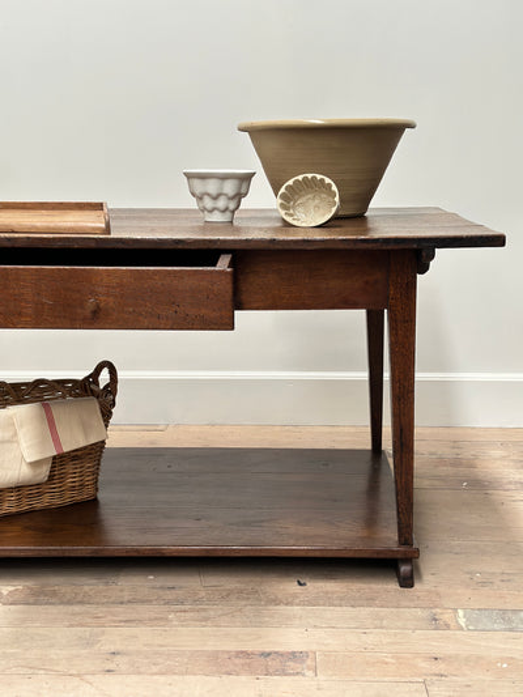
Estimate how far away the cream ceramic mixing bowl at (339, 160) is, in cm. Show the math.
Edge pixels: (237, 126), (415, 126)
Actual size ≈ 32.8 cm
Size in pixels = 415 − 237 = 178 px
Focal length ≈ 910 px
Distance = focal length × actual size ÷ size in pixels = 910 × 32.8 ÷ 178 = 167.7 cm
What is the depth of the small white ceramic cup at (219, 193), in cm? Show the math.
Edge pixels: (182, 173), (255, 173)
Actual size ≈ 13.1 cm
Size in pixels = 255 − 182 = 73 px
Distance = focal length × actual size ÷ size in pixels = 910 × 13.1 ÷ 73 = 163.3 cm
